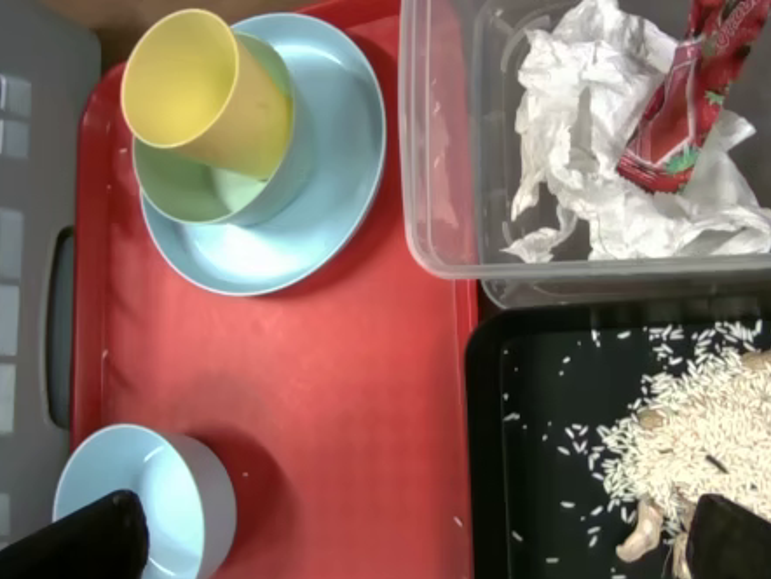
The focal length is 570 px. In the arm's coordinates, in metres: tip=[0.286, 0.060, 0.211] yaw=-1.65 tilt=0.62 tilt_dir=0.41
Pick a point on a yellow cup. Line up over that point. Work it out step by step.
Yellow cup: at (208, 96)
Going straight down, the gripper lands at: (547, 424)
Gap right in the image ≈ -0.176 m
Gap up in the image ≈ 0.178 m
Image right, in the arm's axes = (cos(yaw), sin(yaw)) = (cos(-1.65), sin(-1.65)) = (-0.079, -0.997)
Image up, in the arm's axes = (-sin(yaw), cos(yaw)) = (0.997, -0.079)
Move = gap right × image right + gap up × image up = -0.176 × (-0.079, -0.997) + 0.178 × (0.997, -0.079) = (0.191, 0.161) m
Goal = tip + move = (0.286, 0.060) + (0.191, 0.161) = (0.477, 0.221) m
Length of the move = √(0.191² + 0.161²) = 0.250 m
Lined up before the move (within 0.02 m)? 0.250 ≥ 0.02, so no
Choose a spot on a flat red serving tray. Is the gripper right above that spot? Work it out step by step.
Flat red serving tray: at (335, 401)
Going straight down, the gripper lands at: (547, 424)
Gap right in the image ≈ -0.126 m
Gap up in the image ≈ 0.009 m
Image right, in the arm's axes = (cos(yaw), sin(yaw)) = (cos(-1.65), sin(-1.65)) = (-0.079, -0.997)
Image up, in the arm's axes = (-sin(yaw), cos(yaw)) = (0.997, -0.079)
Move = gap right × image right + gap up × image up = -0.126 × (-0.079, -0.997) + 0.009 × (0.997, -0.079) = (0.019, 0.125) m
Goal = tip + move = (0.286, 0.060) + (0.019, 0.125) = (0.305, 0.185) m
Length of the move = √(0.019² + 0.125²) = 0.126 m
Lined up (within 0.02 m)? 0.126 ≥ 0.02, so no
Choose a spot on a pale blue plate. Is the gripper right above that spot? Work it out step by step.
Pale blue plate: at (335, 192)
Going straight down, the gripper lands at: (547, 424)
Gap right in the image ≈ -0.127 m
Gap up in the image ≈ 0.138 m
Image right, in the arm's axes = (cos(yaw), sin(yaw)) = (cos(-1.65), sin(-1.65)) = (-0.079, -0.997)
Image up, in the arm's axes = (-sin(yaw), cos(yaw)) = (0.997, -0.079)
Move = gap right × image right + gap up × image up = -0.127 × (-0.079, -0.997) + 0.138 × (0.997, -0.079) = (0.148, 0.116) m
Goal = tip + move = (0.286, 0.060) + (0.148, 0.116) = (0.434, 0.176) m
Length of the move = √(0.148² + 0.116²) = 0.188 m
Lined up (within 0.02 m)? 0.188 ≥ 0.02, so no
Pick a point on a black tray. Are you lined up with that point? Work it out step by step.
Black tray: at (545, 524)
Going straight down, the gripper lands at: (547, 424)
Gap right in the image ≈ -0.002 m
Gap up in the image ≈ -0.051 m
Image right, in the arm's axes = (cos(yaw), sin(yaw)) = (cos(-1.65), sin(-1.65)) = (-0.079, -0.997)
Image up, in the arm's axes = (-sin(yaw), cos(yaw)) = (0.997, -0.079)
Move = gap right × image right + gap up × image up = -0.002 × (-0.079, -0.997) + (-0.051) × (0.997, -0.079) = (-0.051, 0.006) m
Goal = tip + move = (0.286, 0.060) + (-0.051, 0.006) = (0.235, 0.066) m
Length of the move = √((-0.051)² + 0.006²) = 0.051 m
Lined up (within 0.02 m)? 0.051 ≥ 0.02, so no
